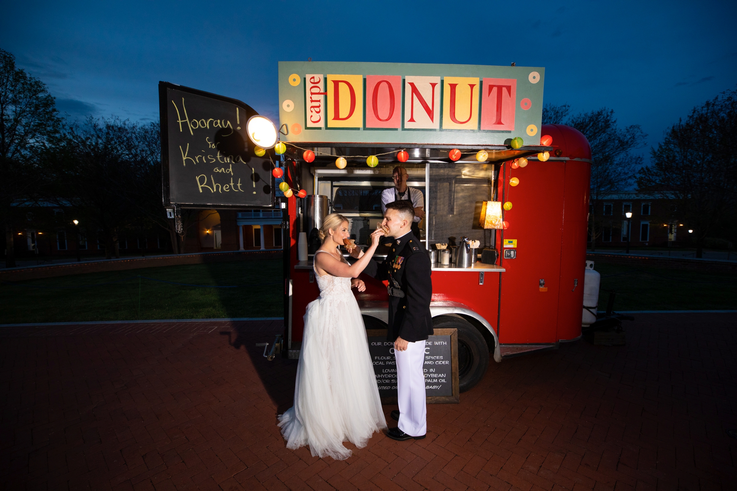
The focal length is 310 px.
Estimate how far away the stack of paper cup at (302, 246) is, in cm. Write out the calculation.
Opposite edges: (302, 232), (302, 260)
Actual size: about 37.4 cm
Size in pixels = 260 - 232 = 28 px
Distance from the camera = focal length * actual size / size in pixels = 310 * 37.4 / 28 = 414.1 cm
